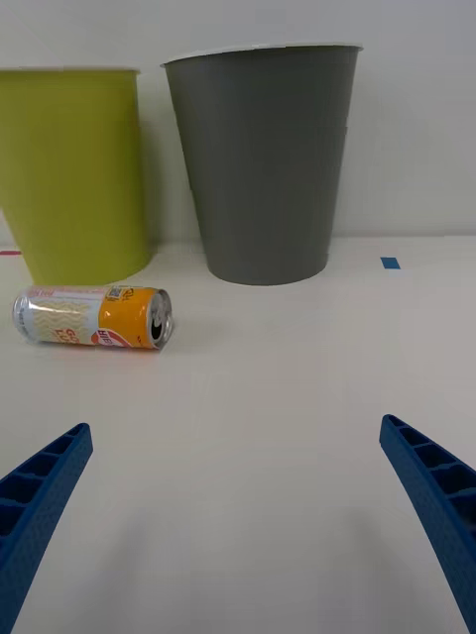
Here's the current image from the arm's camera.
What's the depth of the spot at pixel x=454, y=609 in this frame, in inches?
Roughly 6.4 in.

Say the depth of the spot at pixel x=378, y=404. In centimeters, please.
Roughly 26.9 cm.

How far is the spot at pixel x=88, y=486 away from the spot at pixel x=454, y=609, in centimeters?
Roughly 18.9 cm.

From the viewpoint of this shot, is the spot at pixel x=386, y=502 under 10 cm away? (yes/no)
No.

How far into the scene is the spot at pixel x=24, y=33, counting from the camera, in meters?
Roughly 0.499 m.

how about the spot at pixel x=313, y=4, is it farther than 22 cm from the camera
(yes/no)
Yes.

